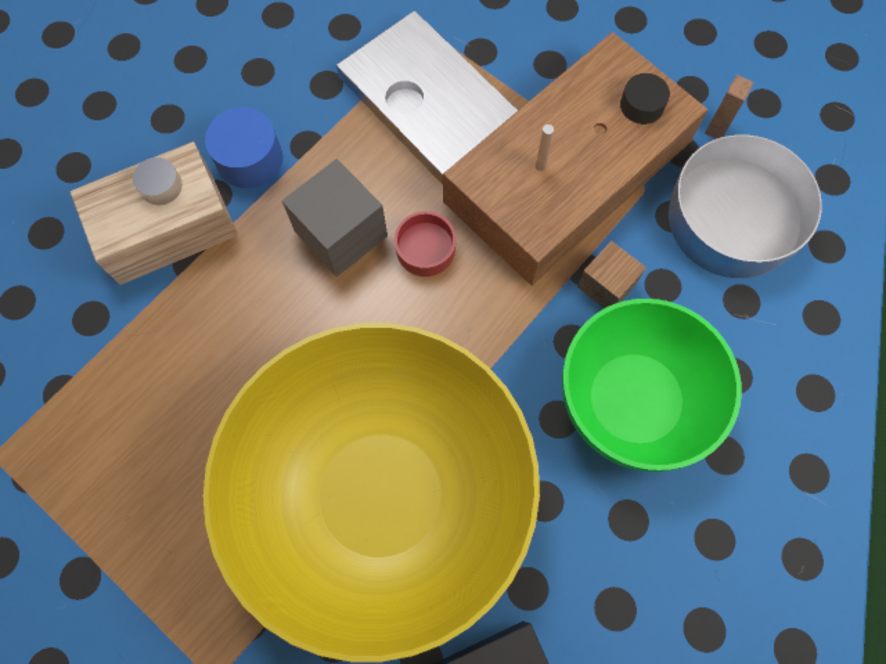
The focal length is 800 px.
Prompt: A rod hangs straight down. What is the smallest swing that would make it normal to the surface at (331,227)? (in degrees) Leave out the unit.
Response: 0

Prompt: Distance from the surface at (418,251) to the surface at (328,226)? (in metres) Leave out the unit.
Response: 0.073

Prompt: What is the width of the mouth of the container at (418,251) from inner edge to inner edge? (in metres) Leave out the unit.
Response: 0.039

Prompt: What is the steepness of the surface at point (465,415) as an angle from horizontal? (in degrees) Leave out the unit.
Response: 47

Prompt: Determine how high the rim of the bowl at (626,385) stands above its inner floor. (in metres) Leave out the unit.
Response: 0.044

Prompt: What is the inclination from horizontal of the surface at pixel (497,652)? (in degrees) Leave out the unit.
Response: 0

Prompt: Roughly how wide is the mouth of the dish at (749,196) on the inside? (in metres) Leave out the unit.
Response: 0.096

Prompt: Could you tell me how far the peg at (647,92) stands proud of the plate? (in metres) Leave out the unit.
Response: 0.016

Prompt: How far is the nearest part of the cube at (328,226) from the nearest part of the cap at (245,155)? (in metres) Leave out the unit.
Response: 0.046

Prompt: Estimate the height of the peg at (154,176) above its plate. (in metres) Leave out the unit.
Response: 0.014

